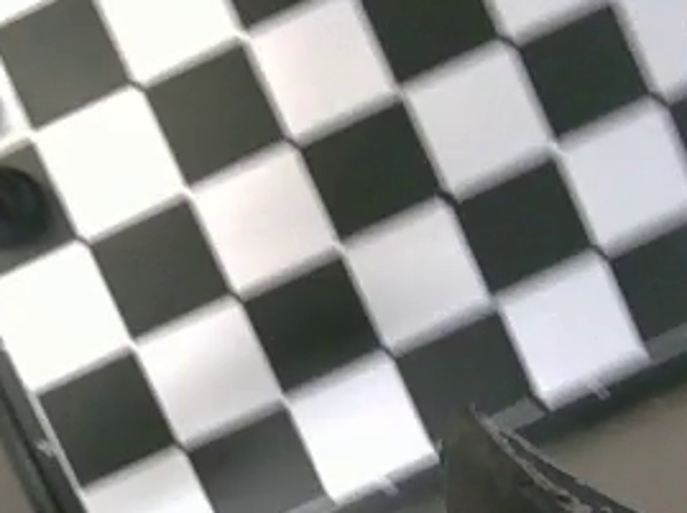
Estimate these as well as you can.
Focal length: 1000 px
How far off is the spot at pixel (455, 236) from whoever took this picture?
31.6 centimetres.
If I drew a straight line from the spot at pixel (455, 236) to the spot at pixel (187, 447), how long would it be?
10.6 centimetres.
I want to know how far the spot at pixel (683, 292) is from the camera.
32.5 centimetres.
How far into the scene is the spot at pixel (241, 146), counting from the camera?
30.7 centimetres.
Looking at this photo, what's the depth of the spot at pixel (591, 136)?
32.0 centimetres.
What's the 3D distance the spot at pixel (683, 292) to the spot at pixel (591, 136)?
5.7 centimetres.
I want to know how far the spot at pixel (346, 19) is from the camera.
31.0 centimetres.
